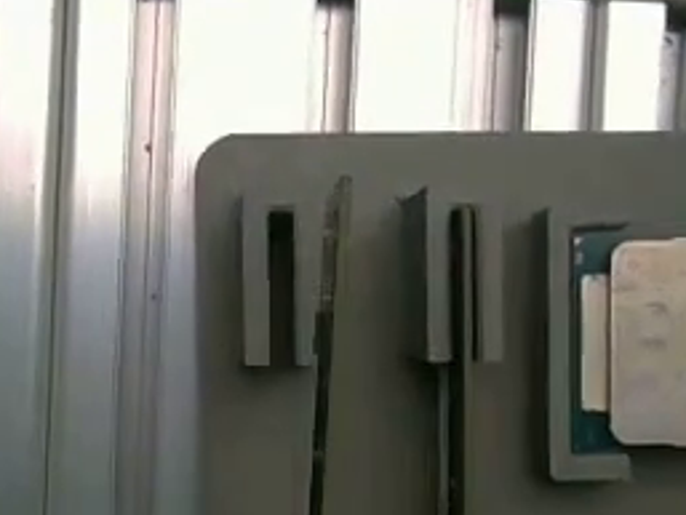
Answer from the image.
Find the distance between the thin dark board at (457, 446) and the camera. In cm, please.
21.0cm
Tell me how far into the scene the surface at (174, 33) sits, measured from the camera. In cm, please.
23.7cm
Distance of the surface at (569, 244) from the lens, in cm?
22.5cm
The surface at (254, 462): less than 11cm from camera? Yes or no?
No
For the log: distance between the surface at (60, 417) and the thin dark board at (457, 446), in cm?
8.7cm
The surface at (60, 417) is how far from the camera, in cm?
22.6cm
